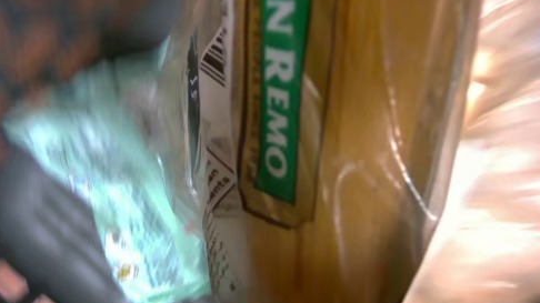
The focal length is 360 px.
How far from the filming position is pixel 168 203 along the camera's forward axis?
18.8cm

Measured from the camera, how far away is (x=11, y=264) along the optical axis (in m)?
0.217

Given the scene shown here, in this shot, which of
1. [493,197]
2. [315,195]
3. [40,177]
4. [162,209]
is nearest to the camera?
[315,195]

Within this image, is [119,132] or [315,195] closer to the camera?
[315,195]

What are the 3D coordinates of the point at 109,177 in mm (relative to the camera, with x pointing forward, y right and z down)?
(181, -77, 13)

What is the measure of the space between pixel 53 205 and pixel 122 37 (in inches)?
4.57

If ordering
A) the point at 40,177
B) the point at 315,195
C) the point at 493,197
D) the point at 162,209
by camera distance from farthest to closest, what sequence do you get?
the point at 40,177
the point at 162,209
the point at 493,197
the point at 315,195

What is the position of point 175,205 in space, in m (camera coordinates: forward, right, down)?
(0.186, -0.048, 0.028)

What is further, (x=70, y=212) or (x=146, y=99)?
(x=70, y=212)

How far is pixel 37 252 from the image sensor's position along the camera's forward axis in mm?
226

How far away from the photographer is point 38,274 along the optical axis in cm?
22.4

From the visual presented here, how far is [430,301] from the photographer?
17.5 cm

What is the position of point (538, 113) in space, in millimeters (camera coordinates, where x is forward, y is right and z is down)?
(149, 119, -17)

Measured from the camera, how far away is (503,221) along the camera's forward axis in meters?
0.163

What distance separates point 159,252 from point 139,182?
0.132ft

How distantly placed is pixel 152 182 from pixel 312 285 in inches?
5.54

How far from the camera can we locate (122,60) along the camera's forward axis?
0.177 m

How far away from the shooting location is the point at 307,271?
0.198ft

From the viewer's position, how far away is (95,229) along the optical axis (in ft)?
0.742

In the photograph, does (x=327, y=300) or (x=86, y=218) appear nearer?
(x=327, y=300)

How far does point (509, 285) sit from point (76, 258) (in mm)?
245

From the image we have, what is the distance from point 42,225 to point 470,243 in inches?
9.51

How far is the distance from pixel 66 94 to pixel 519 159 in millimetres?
209
